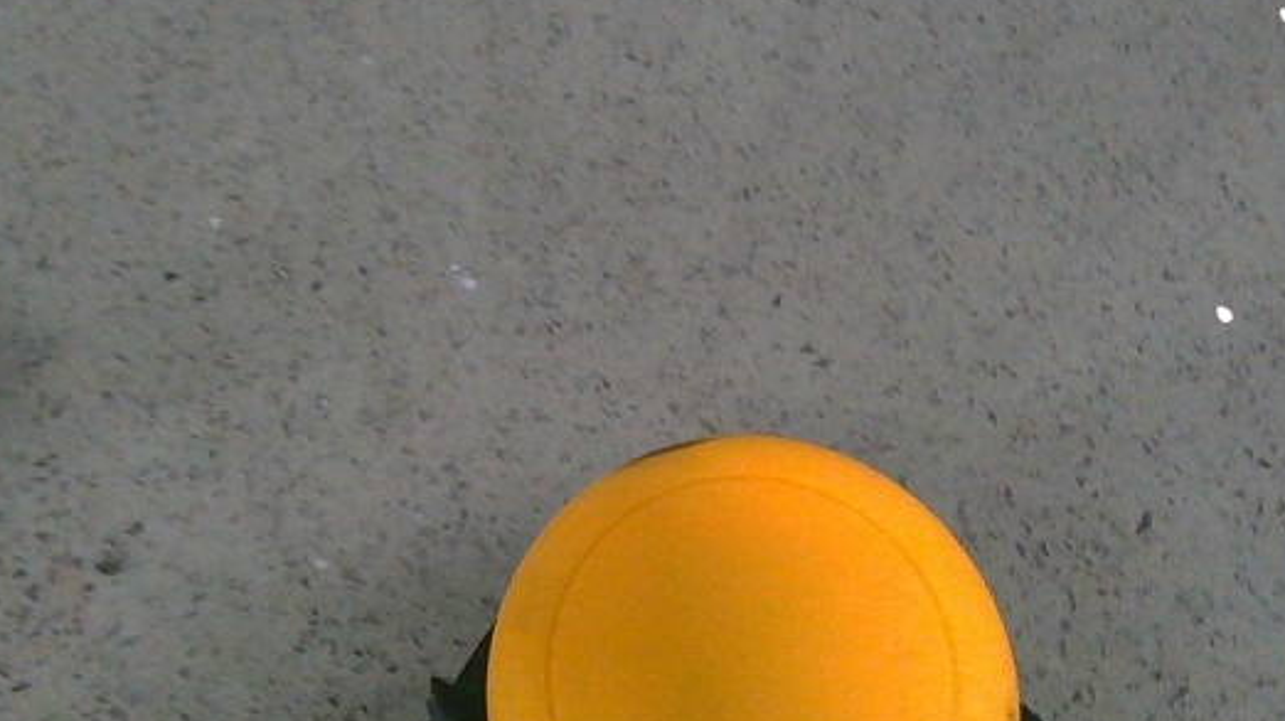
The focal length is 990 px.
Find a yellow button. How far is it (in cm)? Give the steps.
Pixel: (754, 685)
Opposite edges: (491, 703), (1017, 703)
Span in the image = 1017 - 491 = 526 px
Real span ≈ 3.7 cm
Depth = focal length × real span / span in the image = 990 × 3.7 / 526 = 7.0 cm
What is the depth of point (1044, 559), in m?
0.19
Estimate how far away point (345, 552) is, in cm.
18.3
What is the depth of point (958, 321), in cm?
22.2
